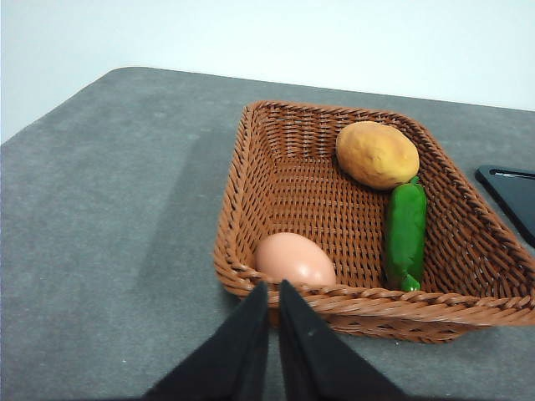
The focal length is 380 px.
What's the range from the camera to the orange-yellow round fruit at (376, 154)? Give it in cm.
35.3 cm
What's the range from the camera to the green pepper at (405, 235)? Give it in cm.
29.2 cm
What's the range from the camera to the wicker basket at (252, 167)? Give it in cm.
32.0 cm
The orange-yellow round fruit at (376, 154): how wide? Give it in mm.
86 mm
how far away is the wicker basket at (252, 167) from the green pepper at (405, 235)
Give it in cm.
13.5 cm
